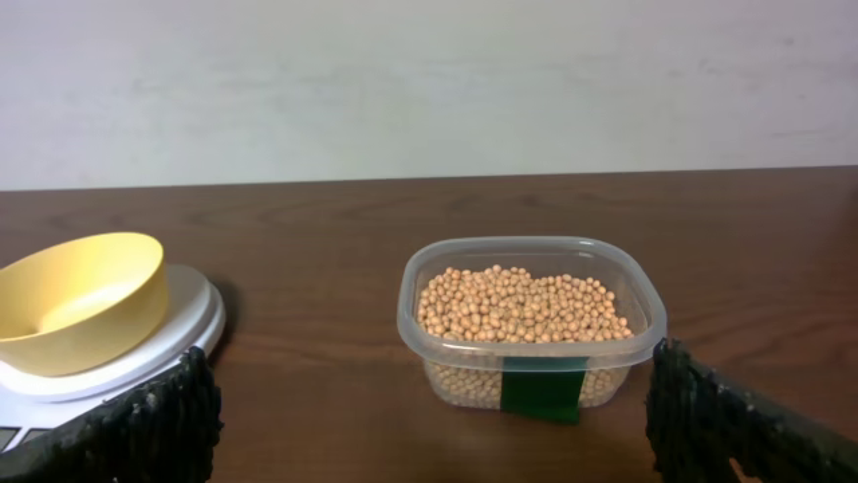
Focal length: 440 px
Q1. Give the horizontal offset in the image from the fingertips to the white scale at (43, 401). Roughly is fine. Say it as you would aloud.
A1. Left: two hundred forty-three millimetres

Q2. I need to line up with the pale-yellow bowl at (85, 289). How far sideways? Roughly is fine. Say it as you would aloud.
A2. Left: two hundred sixty-six millimetres

Q3. How far forward is the pale-yellow bowl, measured from the fingertips along where the gripper points? Roughly is fine. Say it as you would aloud.
A3. Two hundred fifteen millimetres

Q4. Up or down, in the image from the gripper's camera, to point the fingers at the white scale?
A4. Down

Q5. Along the approach axis, how far is the white scale ahead of the jaws? Roughly is fine. Say it as you would aloud.
A5. One hundred thirty-two millimetres

